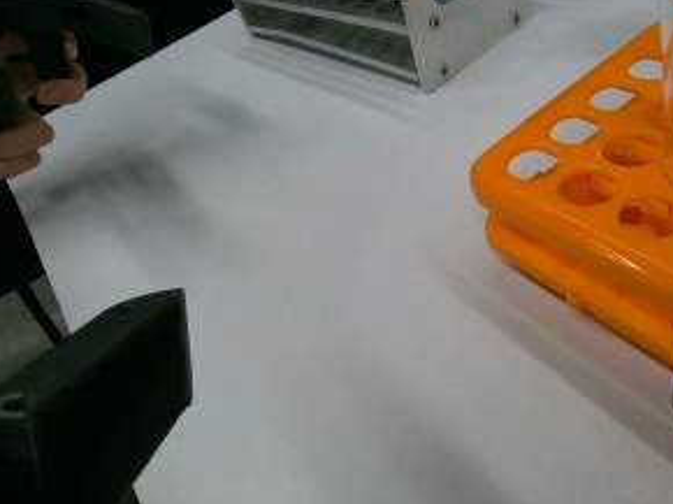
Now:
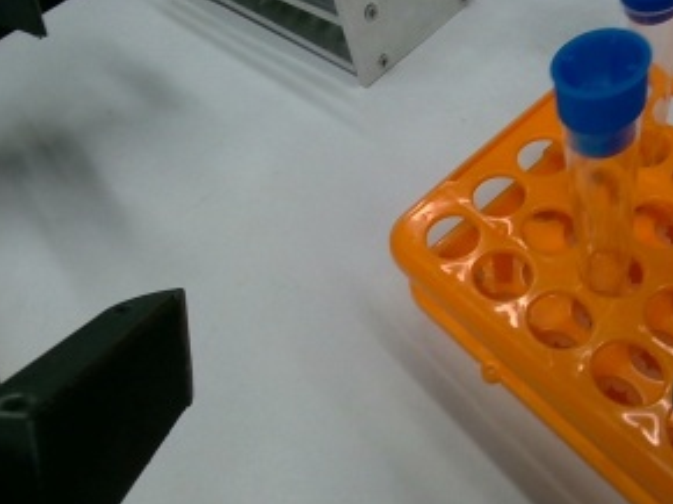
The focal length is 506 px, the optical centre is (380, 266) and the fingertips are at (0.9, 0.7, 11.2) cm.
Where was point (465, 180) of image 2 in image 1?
[542, 120]
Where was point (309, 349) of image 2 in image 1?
[382, 305]
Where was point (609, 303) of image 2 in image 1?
out of view
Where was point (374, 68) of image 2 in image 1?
[436, 76]
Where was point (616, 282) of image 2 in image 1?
out of view
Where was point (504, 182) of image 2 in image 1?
[580, 121]
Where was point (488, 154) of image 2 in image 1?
[563, 99]
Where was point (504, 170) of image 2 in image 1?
[580, 110]
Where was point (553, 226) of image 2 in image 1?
[634, 148]
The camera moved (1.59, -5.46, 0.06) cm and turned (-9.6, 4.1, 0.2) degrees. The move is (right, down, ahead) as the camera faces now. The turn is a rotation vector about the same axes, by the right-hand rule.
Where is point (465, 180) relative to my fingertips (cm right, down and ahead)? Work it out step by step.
Same point in image 1: (542, 120)
Lens distortion: small
Corrected for the turn = (542, 120) rotated by (9.6, -4.1, -0.2) degrees = (511, 26)
Shift in y = 26 − 180 = -154 px
Pixels from centre = 26 − 266 = -240 px
Depth = (focal length × move down − pixels from centre × move ahead) / shift = (506 × (-5.46) − (-240) × 0.06) / (-154) = (-2762.76 − (-14.4)) / (-154) = -2748.36 / (-154) = 17.8 cm
Right of the camera = (x − centre x) × depth / focal length = (465 − 380) × 17.8 / 506 = 3.0 cm
Down from the camera = (y − centre y) × depth / focal length = (180 − 266) × 17.8 / 506 = -3.0 cm
From the fingertips = (right, down, depth) − fingertips = (3.0, -3.0, 17.8) − (0.9, 0.7, 11.2) = (2.1, -3.7, 6.6) cm
If I closed now, would that point be between the fingertips? no
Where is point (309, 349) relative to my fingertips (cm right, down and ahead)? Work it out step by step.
Same point in image 1: (382, 305)
Lens distortion: small
Corrected for the turn = (382, 305) rotated by (9.6, -4.1, -0.2) degrees = (346, 220)
Shift in y = 220 − 349 = -129 px
Pixels from centre = 220 − 266 = -46 px
Depth = (focal length × move down − pixels from centre × move ahead) / shift = (506 × (-5.46) − (-46) × 0.06) / (-129) = (-2762.76 − (-2.76)) / (-129) = -2760 / (-129) = 21.4 cm
Right of the camera = (x − centre x) × depth / focal length = (309 − 380) × 21.4 / 506 = -3.0 cm
Down from the camera = (y − centre y) × depth / focal length = (349 − 266) × 21.4 / 506 = 3.5 cm
From the fingertips = (right, down, depth) − fingertips = (-3.0, 3.5, 21.4) − (0.9, 0.7, 11.2) = (-3.9, 2.8, 10.2) cm
If I closed now, would that point be between the fingertips? no
